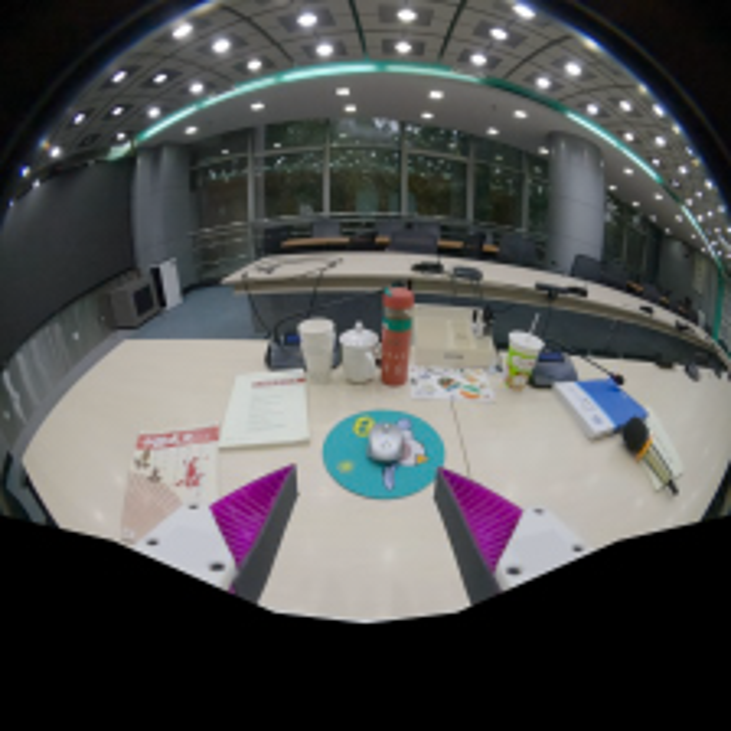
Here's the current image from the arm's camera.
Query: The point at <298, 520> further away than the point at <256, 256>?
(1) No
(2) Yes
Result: (1) No
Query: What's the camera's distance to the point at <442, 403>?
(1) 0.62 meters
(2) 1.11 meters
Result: (1) 0.62 meters
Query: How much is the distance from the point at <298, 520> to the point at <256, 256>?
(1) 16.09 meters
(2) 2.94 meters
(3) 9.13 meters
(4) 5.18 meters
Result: (4) 5.18 meters
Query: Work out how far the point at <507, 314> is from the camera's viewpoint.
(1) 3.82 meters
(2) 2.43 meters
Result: (2) 2.43 meters
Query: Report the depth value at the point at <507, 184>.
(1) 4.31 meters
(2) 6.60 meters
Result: (1) 4.31 meters
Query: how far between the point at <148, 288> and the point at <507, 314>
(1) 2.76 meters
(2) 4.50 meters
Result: (2) 4.50 meters
